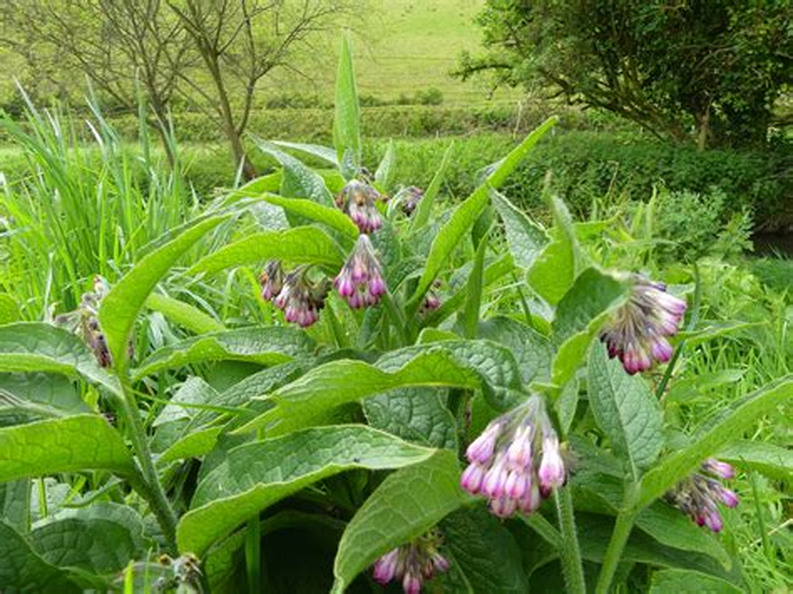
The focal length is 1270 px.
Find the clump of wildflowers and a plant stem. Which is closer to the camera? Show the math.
Clump of wildflowers: at (516, 460), depth ~ 51.1 cm
Plant stem: at (148, 469), depth ~ 60.2 cm
Depths: 51.1 < 60.2
Closer to the camera: clump of wildflowers
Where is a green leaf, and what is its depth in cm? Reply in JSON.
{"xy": [390, 375], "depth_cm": 52.4}
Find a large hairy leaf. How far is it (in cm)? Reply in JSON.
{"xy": [281, 476], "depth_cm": 53.6}
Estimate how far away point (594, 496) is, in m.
0.62
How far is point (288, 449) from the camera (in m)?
0.55
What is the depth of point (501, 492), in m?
0.51
